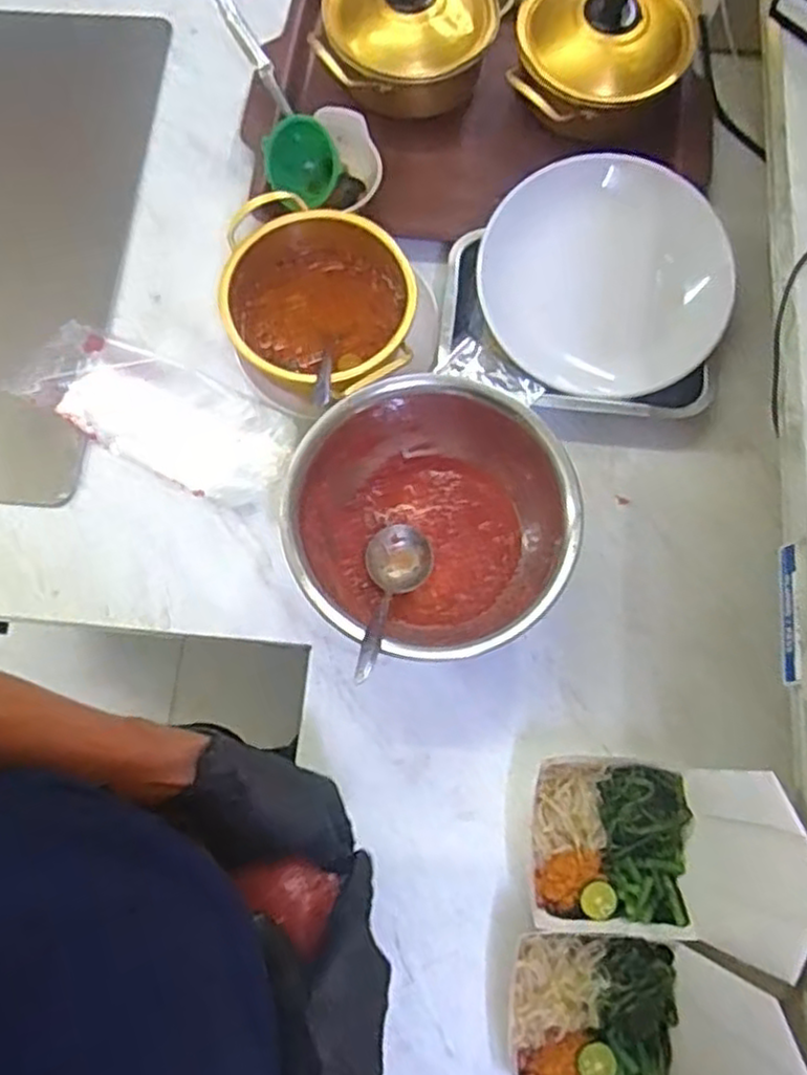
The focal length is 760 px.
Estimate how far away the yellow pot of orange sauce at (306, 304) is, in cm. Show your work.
Endpoints: (293, 194), (293, 413)
True size ≈ 20.6 cm
Apparent size = 413 - 194 = 219 px
Distance = focal length × true size / apparent size = 760 × 20.6 / 219 = 71.5 cm
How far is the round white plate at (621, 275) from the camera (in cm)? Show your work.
Endpoints: (476, 275), (735, 275)
True size ≈ 23.9 cm
Apparent size = 735 - 476 = 259 px
Distance = focal length × true size / apparent size = 760 × 23.9 / 259 = 70.1 cm
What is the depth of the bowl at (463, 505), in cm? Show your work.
Endpoints: (280, 516), (583, 516)
True size ≈ 26.0 cm
Apparent size = 583 - 280 = 303 px
Distance = focal length × true size / apparent size = 760 × 26.0 / 303 = 65.2 cm
